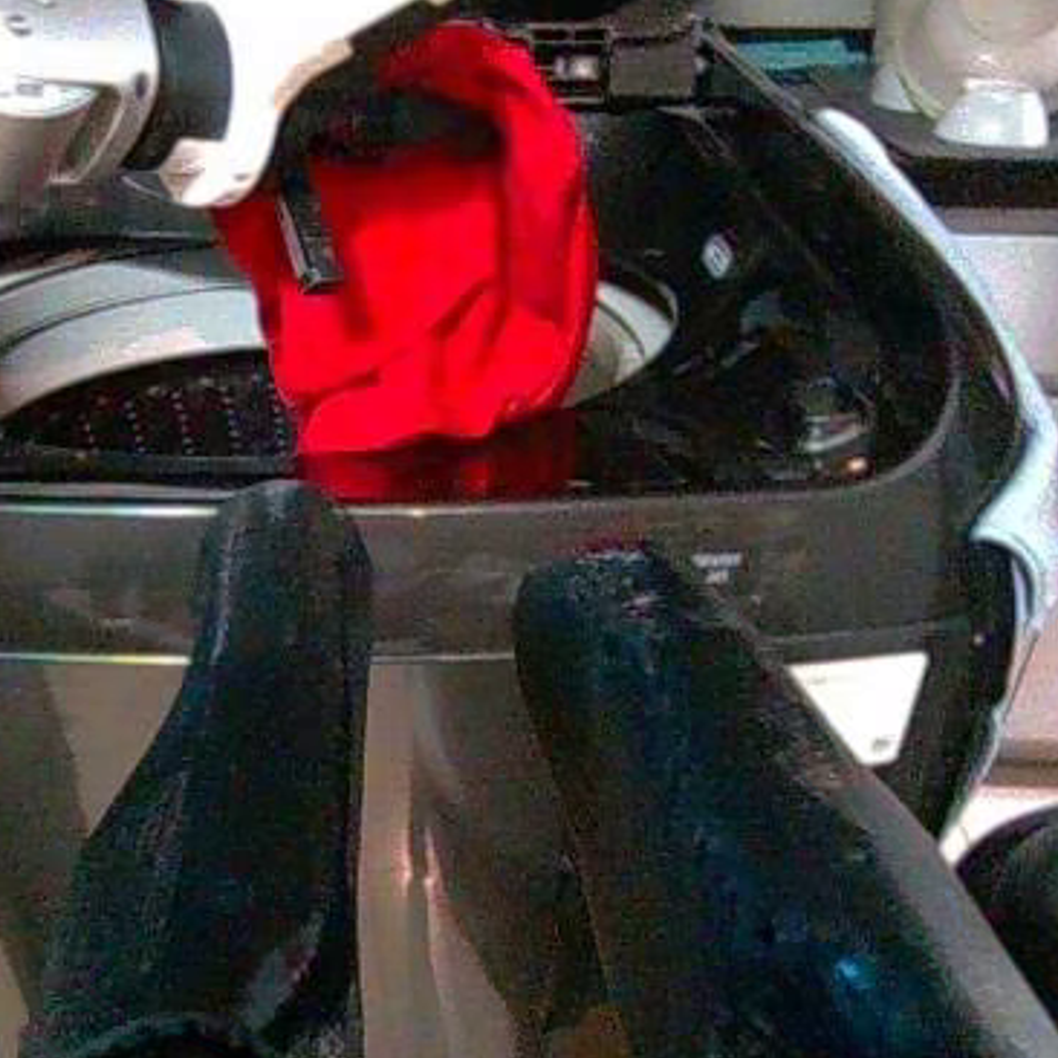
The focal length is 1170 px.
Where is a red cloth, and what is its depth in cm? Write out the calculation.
Location: (455, 322)
Edge pixels: (257, 305), (581, 188)
Apparent size = √((581 − 257)² + (305 − 188)²) = 344 px
Real size ≈ 11.6 cm
Depth = focal length × real size / apparent size = 1170 × 11.6 / 344 = 39.5 cm
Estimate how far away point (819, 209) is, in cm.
54.7
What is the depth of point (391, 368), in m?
0.41
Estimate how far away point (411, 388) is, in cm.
40.6
